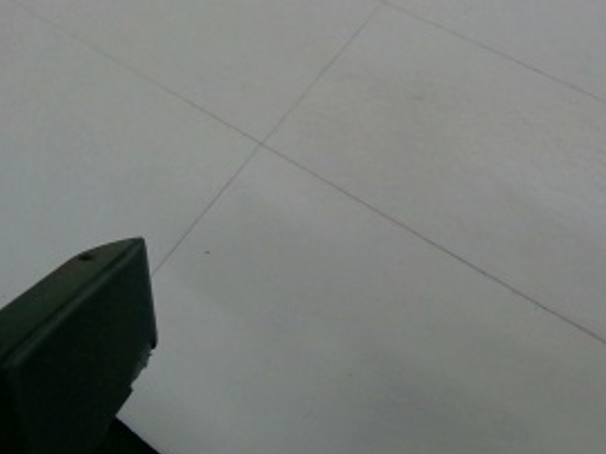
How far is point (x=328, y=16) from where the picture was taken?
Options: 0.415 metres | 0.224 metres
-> 0.224 metres
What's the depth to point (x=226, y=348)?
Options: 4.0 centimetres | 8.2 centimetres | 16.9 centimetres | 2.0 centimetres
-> 16.9 centimetres
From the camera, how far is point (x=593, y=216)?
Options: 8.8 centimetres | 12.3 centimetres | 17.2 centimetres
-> 17.2 centimetres
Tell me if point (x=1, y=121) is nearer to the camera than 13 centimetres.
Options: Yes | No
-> No
